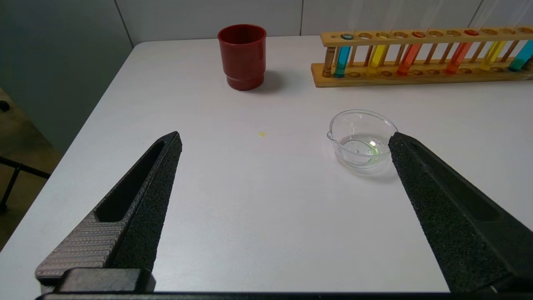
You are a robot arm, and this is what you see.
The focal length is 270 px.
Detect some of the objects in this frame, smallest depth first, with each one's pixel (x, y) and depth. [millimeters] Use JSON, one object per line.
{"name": "clear glass bowl", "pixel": [359, 138], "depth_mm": 395}
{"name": "red cup", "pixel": [242, 47], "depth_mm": 423}
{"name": "colored test tube", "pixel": [344, 51], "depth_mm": 450}
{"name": "colored test tube", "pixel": [410, 56], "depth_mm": 463}
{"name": "colored test tube", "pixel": [492, 55], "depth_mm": 466}
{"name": "colored test tube", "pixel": [379, 54], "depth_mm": 477}
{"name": "wooden test tube rack", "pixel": [431, 69], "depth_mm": 496}
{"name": "colored test tube", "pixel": [479, 24], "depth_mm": 637}

